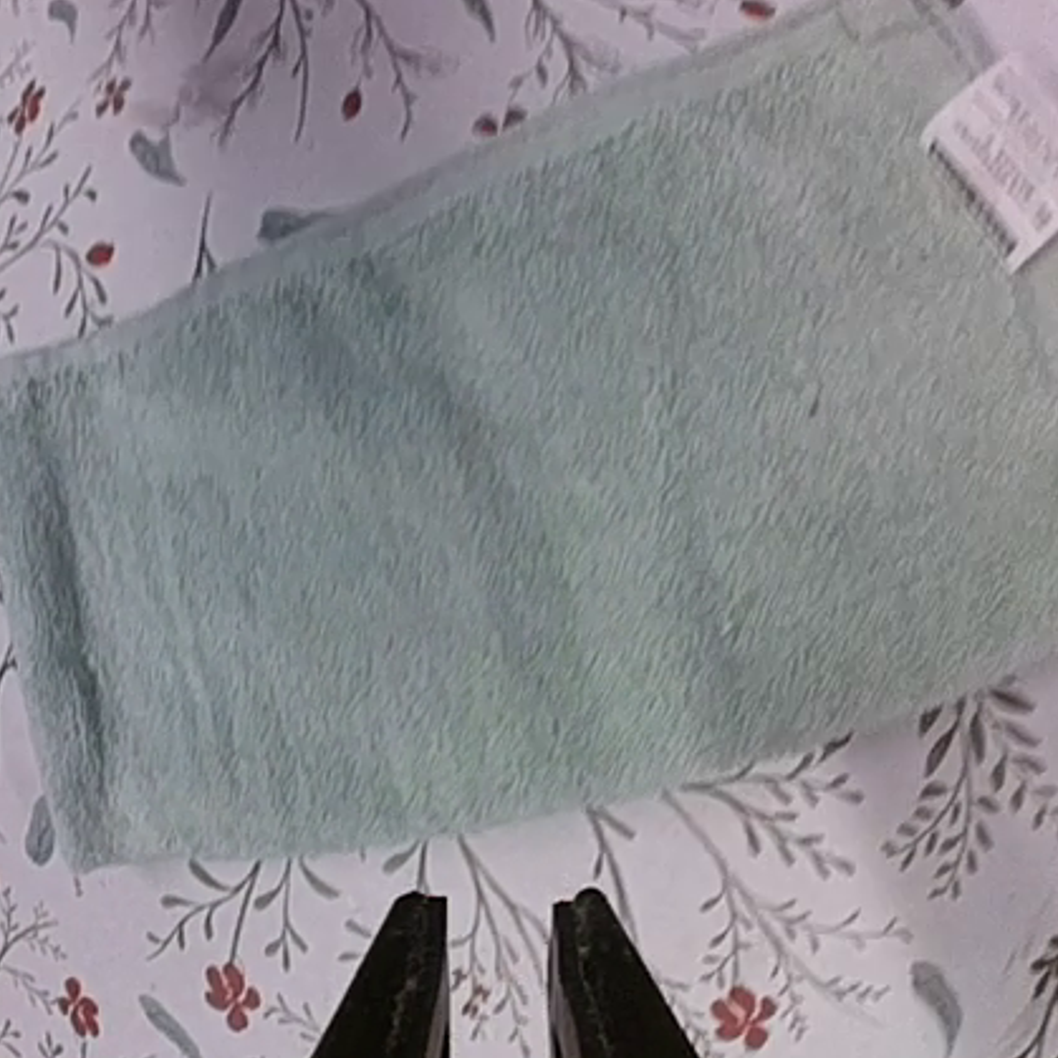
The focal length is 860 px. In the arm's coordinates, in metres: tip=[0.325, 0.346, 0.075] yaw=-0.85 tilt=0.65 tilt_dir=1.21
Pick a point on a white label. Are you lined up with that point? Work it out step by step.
White label: pixel (1001, 135)
Going straight down, the gripper lands at: (497, 924)
Error right in the picture ≈ 0.079 m
Error up in the picture ≈ 0.111 m
Picture right, in the arm's axes = (cos(yaw), sin(yaw)) = (cos(-0.85), sin(-0.85)) = (0.660, -0.751)
Picture up, in the arm's axes = (-sin(yaw), cos(yaw)) = (0.751, 0.660)
Move = error right × picture right + error up × picture up = 0.079 × (0.660, -0.751) + 0.111 × (0.751, 0.660) = (0.136, 0.014) m
Goal = tip + move = (0.325, 0.346) + (0.136, 0.014) = (0.461, 0.360) m
Distance to move = √(0.136² + 0.014²) = 0.137 m
Lined up (within 0.02 m)? 0.137 ≥ 0.02, so no
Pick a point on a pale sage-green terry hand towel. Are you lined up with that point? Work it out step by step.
Pale sage-green terry hand towel: pixel (630, 458)
Going straight down, the gripper lands at: (497, 924)
Error right in the picture ≈ 0.006 m
Error up in the picture ≈ 0.064 m
Picture right, in the arm's axes = (cos(yaw), sin(yaw)) = (cos(-0.85), sin(-0.85)) = (0.660, -0.751)
Picture up, in the arm's axes = (-sin(yaw), cos(yaw)) = (0.751, 0.660)
Move = error right × picture right + error up × picture up = 0.006 × (0.660, -0.751) + 0.064 × (0.751, 0.660) = (0.052, 0.038) m
Goal = tip + move = (0.325, 0.346) + (0.052, 0.038) = (0.377, 0.384) m
Distance to move = √(0.052² + 0.038²) = 0.064 m
Lined up (within 0.02 m)? 0.064 ≥ 0.02, so no
